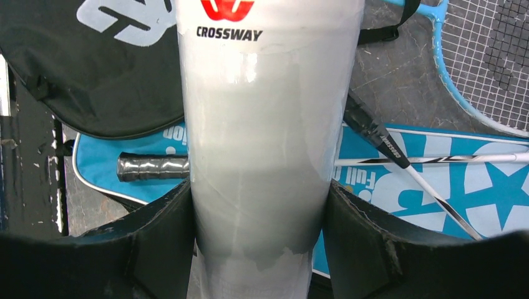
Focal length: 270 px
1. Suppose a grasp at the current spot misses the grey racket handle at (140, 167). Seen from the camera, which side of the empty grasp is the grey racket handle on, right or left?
Left
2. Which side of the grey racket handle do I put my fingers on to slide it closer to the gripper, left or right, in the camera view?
Left
